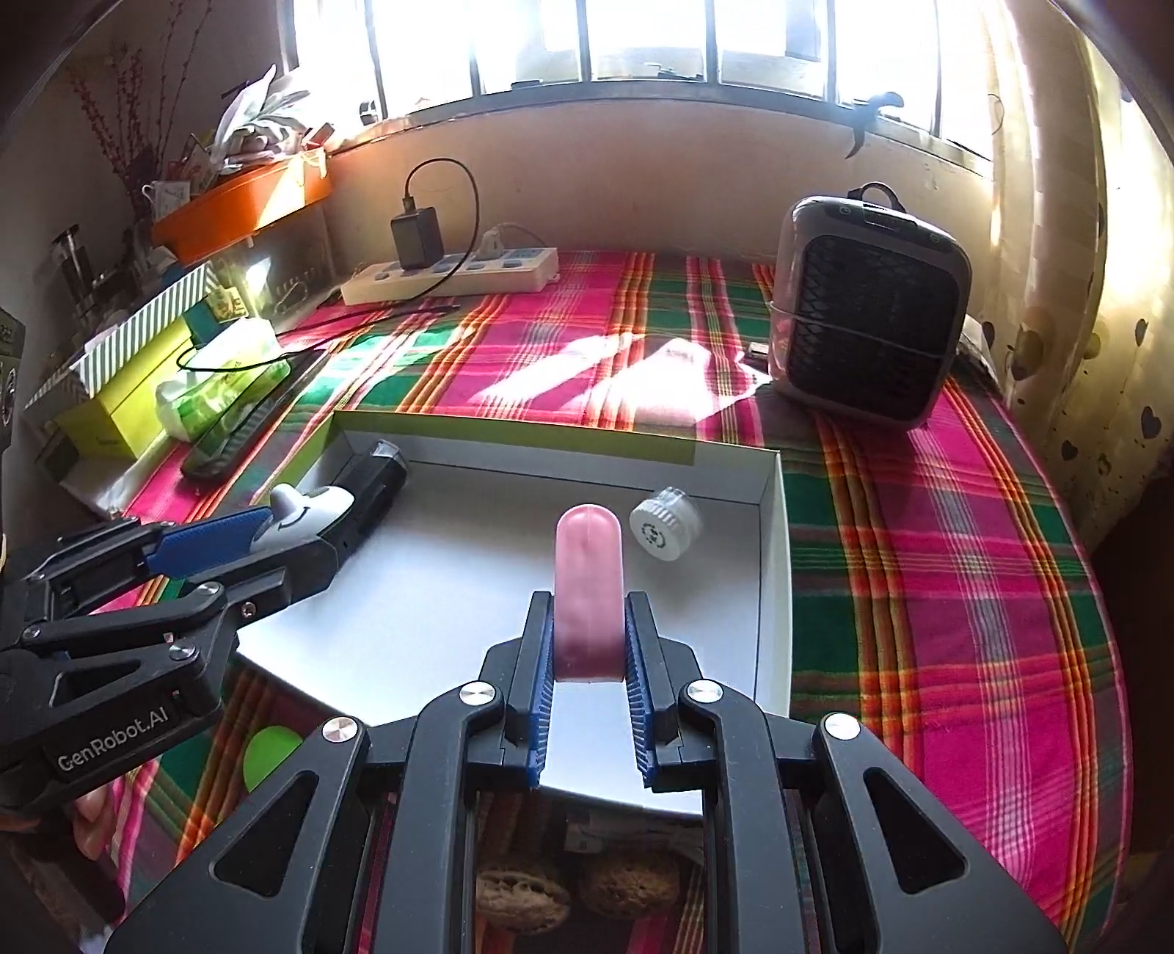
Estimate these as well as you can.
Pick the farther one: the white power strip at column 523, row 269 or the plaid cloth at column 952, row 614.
white power strip
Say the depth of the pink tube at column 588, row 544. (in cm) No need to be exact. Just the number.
12
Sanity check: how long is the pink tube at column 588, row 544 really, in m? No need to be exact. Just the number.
0.05
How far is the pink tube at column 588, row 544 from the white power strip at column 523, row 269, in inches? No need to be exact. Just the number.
14
